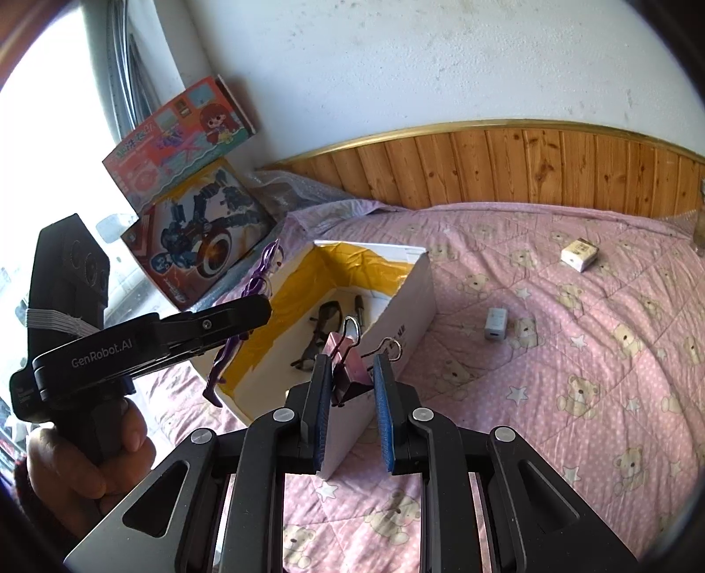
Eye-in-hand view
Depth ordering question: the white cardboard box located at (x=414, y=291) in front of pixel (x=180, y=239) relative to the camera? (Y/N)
Y
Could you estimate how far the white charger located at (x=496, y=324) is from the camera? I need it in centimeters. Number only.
33.9
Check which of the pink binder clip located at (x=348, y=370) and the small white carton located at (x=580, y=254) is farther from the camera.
small white carton
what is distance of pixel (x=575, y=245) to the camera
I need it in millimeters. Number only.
374
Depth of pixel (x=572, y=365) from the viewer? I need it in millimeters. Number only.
258
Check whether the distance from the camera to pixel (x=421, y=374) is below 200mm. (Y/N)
N
